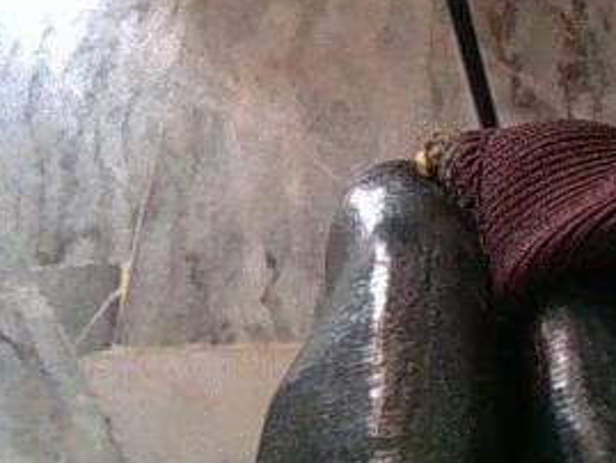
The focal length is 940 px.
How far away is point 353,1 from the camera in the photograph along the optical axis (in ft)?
3.351

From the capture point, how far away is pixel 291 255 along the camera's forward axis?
876 mm

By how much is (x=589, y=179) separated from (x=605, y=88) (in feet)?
2.866

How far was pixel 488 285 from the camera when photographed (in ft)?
0.226

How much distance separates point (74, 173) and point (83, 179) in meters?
0.014

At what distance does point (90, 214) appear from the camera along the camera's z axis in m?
0.950

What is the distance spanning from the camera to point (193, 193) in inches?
36.80

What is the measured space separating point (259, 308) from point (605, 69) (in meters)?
0.411

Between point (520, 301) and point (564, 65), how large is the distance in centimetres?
89.7

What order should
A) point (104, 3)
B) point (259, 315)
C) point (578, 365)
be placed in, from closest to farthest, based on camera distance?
point (578, 365), point (259, 315), point (104, 3)

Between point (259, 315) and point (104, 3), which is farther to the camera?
point (104, 3)

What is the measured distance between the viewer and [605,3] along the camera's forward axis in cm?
93.9

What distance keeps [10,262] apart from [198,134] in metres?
0.218

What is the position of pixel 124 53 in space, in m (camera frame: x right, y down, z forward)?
(-0.201, -0.198, 1.052)

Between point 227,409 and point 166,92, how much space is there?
1.200 ft

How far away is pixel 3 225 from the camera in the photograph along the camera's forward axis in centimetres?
96.3

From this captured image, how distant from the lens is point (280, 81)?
986mm

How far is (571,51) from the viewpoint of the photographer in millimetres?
919

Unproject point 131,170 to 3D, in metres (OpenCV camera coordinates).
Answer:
(-0.176, -0.062, 0.966)

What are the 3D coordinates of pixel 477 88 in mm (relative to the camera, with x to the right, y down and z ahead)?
(142, -119, 761)

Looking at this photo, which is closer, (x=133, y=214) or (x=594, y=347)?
(x=594, y=347)

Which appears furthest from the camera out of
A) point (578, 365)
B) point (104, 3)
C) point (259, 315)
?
point (104, 3)
